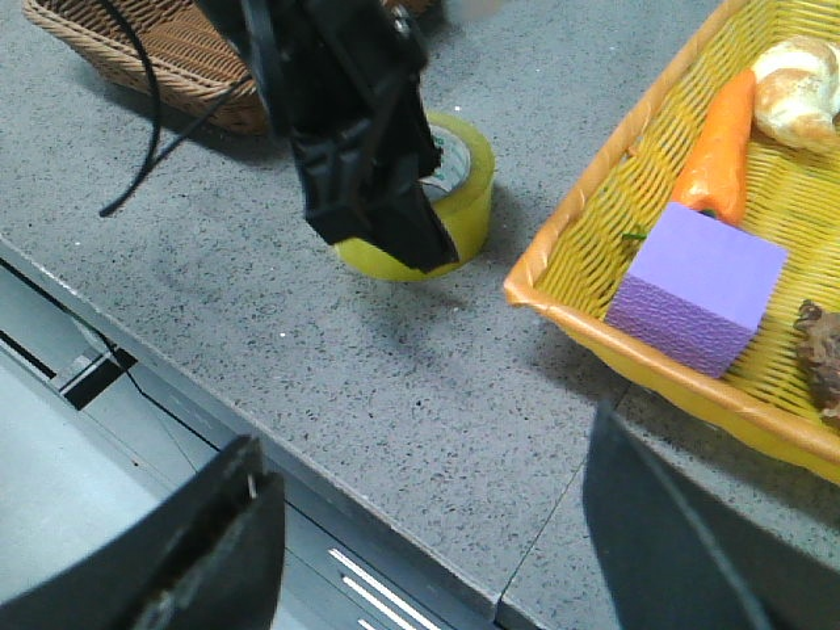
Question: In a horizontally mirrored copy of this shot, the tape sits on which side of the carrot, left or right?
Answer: right

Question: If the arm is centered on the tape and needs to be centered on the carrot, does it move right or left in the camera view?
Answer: right

